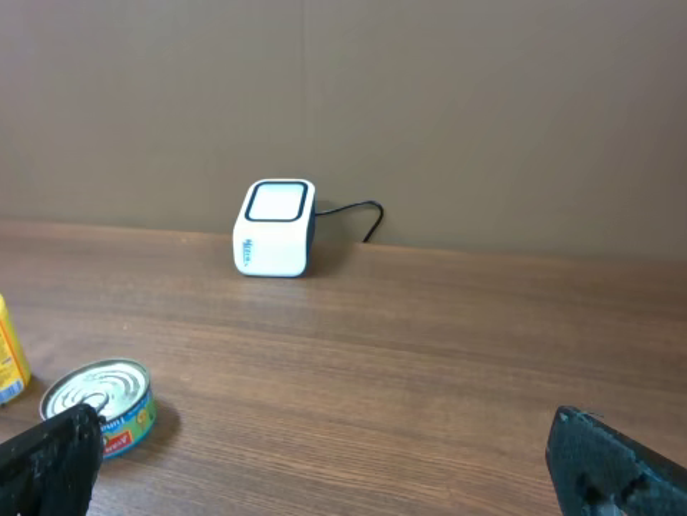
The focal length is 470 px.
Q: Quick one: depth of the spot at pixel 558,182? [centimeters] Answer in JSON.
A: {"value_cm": 57.5}
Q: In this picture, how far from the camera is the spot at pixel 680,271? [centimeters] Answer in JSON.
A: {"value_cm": 55.2}
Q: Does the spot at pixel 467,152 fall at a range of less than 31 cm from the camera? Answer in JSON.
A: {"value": false}
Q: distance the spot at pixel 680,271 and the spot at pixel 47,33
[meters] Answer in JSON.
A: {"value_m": 0.876}
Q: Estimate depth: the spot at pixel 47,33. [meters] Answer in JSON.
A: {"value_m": 0.630}
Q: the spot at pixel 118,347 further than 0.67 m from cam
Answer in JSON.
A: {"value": false}
